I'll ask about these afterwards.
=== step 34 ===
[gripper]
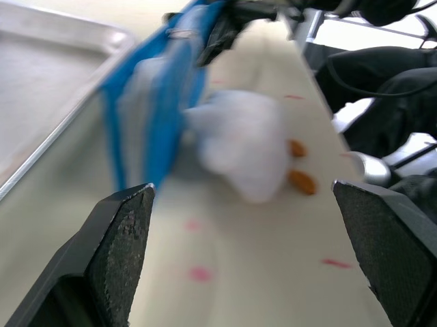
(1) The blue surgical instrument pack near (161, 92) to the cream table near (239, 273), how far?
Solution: about 10.4 cm
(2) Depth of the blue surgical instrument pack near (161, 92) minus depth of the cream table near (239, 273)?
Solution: about -2.3 cm
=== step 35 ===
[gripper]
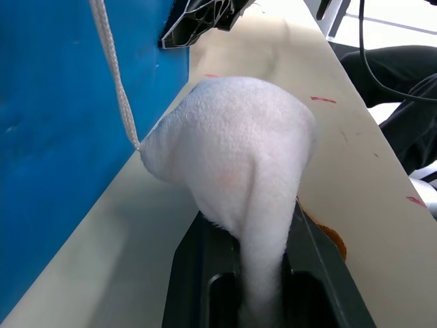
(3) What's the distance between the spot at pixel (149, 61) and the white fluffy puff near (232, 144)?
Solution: about 8.3 cm
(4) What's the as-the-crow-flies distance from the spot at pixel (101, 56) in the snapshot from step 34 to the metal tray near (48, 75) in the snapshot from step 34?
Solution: about 6.2 cm
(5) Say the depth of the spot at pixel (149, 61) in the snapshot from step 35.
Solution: about 12.1 cm
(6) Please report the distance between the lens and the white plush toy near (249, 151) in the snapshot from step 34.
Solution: about 16.8 cm
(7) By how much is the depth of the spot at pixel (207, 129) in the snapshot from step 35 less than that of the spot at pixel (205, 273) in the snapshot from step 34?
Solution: 8.4 cm
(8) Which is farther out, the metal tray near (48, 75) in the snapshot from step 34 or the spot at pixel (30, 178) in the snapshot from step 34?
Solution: the metal tray near (48, 75) in the snapshot from step 34
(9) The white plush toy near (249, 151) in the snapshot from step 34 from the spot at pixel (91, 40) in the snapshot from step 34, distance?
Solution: about 23.7 cm
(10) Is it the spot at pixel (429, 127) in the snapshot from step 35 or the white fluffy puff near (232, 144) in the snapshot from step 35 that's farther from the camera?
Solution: the spot at pixel (429, 127) in the snapshot from step 35
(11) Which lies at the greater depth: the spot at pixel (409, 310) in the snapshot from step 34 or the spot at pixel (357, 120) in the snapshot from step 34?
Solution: the spot at pixel (357, 120) in the snapshot from step 34
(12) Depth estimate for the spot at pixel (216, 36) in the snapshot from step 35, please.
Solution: about 27.8 cm
